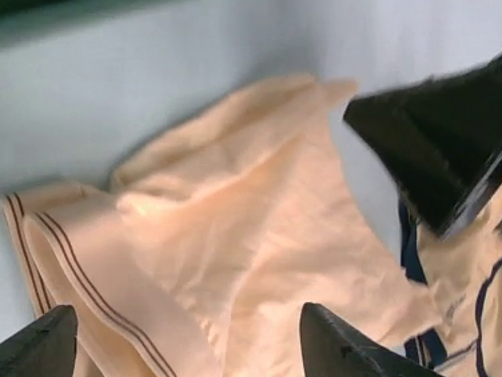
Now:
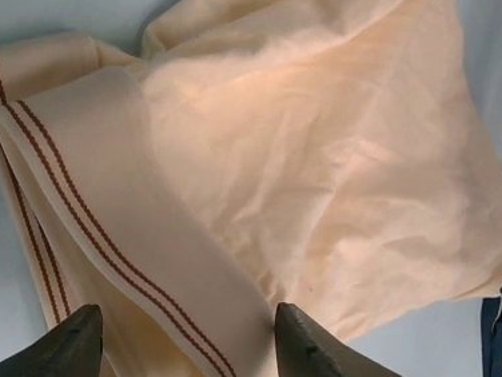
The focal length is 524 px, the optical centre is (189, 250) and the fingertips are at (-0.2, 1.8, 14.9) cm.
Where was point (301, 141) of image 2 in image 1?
[225, 237]
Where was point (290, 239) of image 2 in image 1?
[222, 300]
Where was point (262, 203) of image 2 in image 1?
[202, 278]
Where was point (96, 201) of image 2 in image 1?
[93, 273]
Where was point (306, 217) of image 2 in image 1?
[231, 286]
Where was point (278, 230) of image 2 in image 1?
[214, 294]
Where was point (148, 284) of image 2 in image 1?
[133, 327]
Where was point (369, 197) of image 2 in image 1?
[281, 272]
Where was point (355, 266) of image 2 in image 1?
[277, 324]
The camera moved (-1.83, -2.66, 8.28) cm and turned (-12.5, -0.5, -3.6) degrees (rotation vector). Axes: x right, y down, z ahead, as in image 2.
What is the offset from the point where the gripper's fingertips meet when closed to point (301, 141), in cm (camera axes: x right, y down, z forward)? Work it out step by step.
In image 1: (225, 237)
Lens distortion: small
Without the rotation = (225, 237) rotated by (12.5, 0.5, 3.6) degrees = (235, 123)
Shift in x = 235 - 301 = -66 px
Pixels from centre = 235 - 189 = 46 px
Depth = (focal length * move right - pixels from centre * move ahead) / shift = (524 * (-1.83) - 46 * 8.28) / (-66) = (-958.92 - 380.88) / (-66) = -1339.8 / (-66) = 20.3 cm
Right of the camera = (x - centre x) * depth / focal length = (301 - 189) * 20.3 / 524 = 4.3 cm
Down from the camera = (y - centre y) * depth / focal length = (141 - 250) * 20.3 / 524 = -4.2 cm
From the fingertips = (right, down, depth) - fingertips = (4.3, -4.2, 20.3) - (-0.2, 1.8, 14.9) = (4.5, -6.0, 5.4) cm
Is that point where the fingertips would close? no
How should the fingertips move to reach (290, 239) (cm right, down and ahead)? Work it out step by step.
In image 1: (222, 300)
Lens distortion: small
Without the rotation = (222, 300) rotated by (12.5, 0.5, 3.6) degrees = (227, 187)
Shift in x = 227 - 290 = -63 px
Pixels from centre = 227 - 189 = 38 px
Depth = (focal length * move right - pixels from centre * move ahead) / shift = (524 * (-1.83) - 38 * 8.28) / (-63) = (-958.92 - 314.64) / (-63) = -1273.56 / (-63) = 20.2 cm
Right of the camera = (x - centre x) * depth / focal length = (290 - 189) * 20.2 / 524 = 3.9 cm
Down from the camera = (y - centre y) * depth / focal length = (239 - 250) * 20.2 / 524 = -0.4 cm
From the fingertips = (right, down, depth) - fingertips = (3.9, -0.4, 20.2) - (-0.2, 1.8, 14.9) = (4.1, -2.2, 5.3) cm
Is that point where the fingertips would close? no
